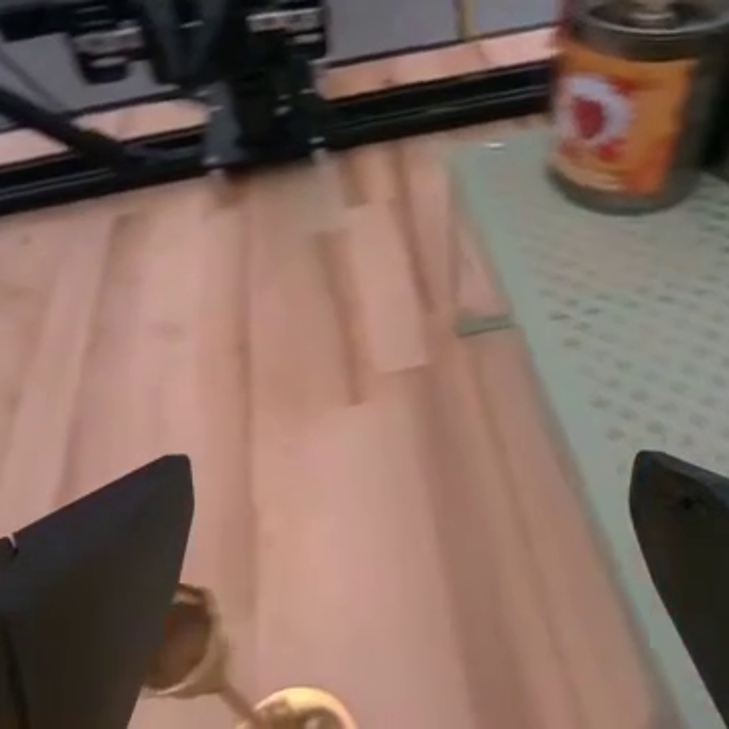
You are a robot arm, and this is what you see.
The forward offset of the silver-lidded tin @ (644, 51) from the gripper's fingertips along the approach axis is 0.205 meters.
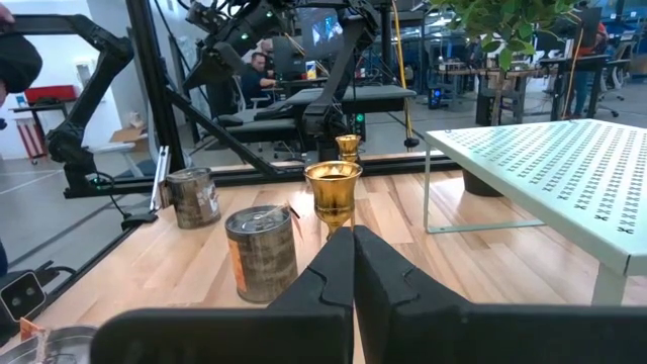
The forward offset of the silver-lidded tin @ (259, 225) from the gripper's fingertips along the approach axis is 0.216 meters.
